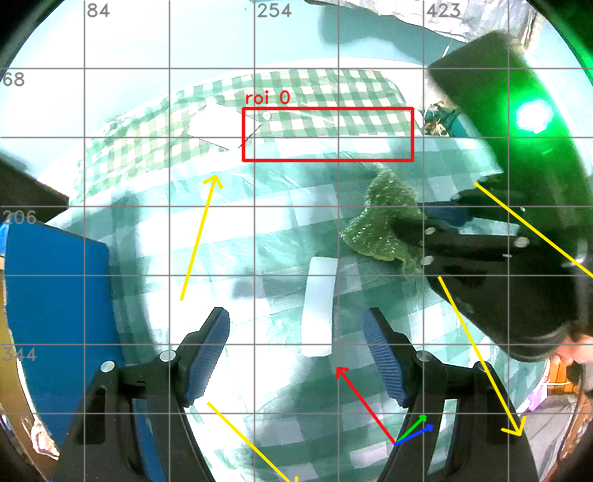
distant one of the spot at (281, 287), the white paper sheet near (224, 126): white paper sheet near (224, 126)
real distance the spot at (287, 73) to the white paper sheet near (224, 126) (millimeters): 273
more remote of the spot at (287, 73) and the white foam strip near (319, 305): spot at (287, 73)
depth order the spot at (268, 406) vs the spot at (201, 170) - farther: spot at (201, 170)
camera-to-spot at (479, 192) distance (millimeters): 107
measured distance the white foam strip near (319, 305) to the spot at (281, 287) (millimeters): 30
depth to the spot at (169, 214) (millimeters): 164
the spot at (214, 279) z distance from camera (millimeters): 159
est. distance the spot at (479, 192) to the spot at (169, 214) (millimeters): 228
